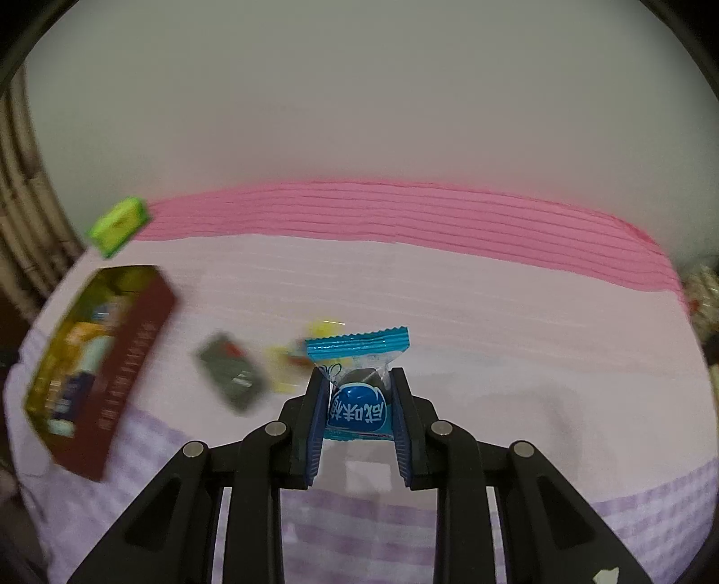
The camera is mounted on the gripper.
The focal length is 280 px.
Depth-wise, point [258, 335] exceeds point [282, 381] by 31 mm.
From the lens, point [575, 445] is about 135 mm away.
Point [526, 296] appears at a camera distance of 232 mm.
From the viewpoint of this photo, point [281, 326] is 234 mm away.
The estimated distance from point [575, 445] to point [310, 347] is 199 mm.
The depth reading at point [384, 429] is 103 mm.
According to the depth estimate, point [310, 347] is 113 mm from the camera.
